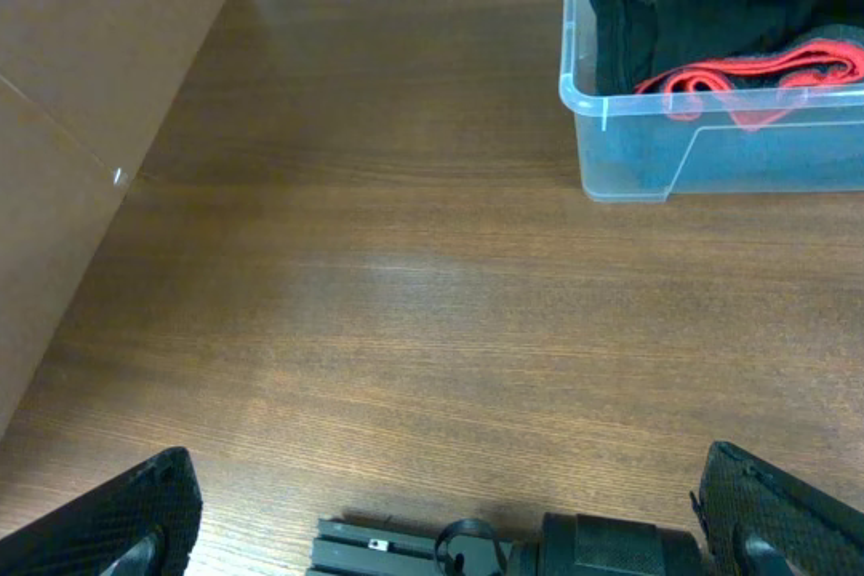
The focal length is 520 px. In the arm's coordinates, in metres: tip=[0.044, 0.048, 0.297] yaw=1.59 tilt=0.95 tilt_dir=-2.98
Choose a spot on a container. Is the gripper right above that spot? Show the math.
Container: pixel (805, 152)
Going straight down, the gripper lands at: (535, 536)
Error right in the picture ≈ 0.221 m
Error up in the picture ≈ 0.257 m
Picture right, in the arm's axes = (cos(yaw), sin(yaw)) = (cos(1.59), sin(1.59)) = (-0.019, 1.000)
Picture up, in the arm's axes = (-sin(yaw), cos(yaw)) = (-1.000, -0.019)
Move = error right × picture right + error up × picture up = 0.221 × (-0.019, 1.000) + 0.257 × (-1.000, -0.019) = (-0.261, 0.216) m
Goal = tip + move = (0.044, 0.048) + (-0.261, 0.216) = (-0.217, 0.264) m
Length of the move = √((-0.261)² + 0.216²) = 0.339 m
Lined up (within 0.02 m)? 0.339 ≥ 0.02, so no
